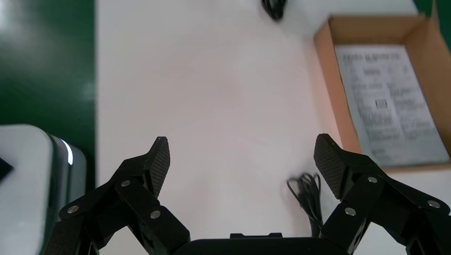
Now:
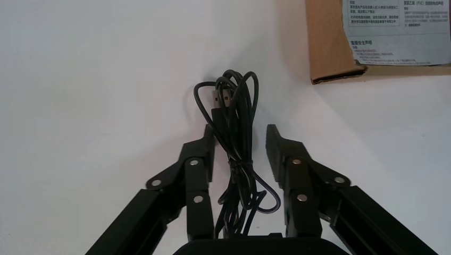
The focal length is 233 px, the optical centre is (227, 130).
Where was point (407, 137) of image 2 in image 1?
hidden
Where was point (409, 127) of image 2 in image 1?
hidden
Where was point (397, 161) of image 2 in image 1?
hidden
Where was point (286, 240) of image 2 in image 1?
on the gripper
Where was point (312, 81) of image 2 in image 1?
hidden
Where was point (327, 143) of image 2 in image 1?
hidden
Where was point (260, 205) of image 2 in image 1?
hidden
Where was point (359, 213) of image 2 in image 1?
on the gripper
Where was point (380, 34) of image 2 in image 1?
[389, 146]
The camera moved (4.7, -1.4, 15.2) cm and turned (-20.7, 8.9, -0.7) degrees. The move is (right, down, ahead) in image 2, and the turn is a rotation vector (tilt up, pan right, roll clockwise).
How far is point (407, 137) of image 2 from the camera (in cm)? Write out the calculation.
In image 1: hidden, so can't triangulate
Estimated depth ~ 24.0 cm
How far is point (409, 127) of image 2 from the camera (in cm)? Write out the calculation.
In image 1: hidden, so can't triangulate
Estimated depth ~ 24.0 cm
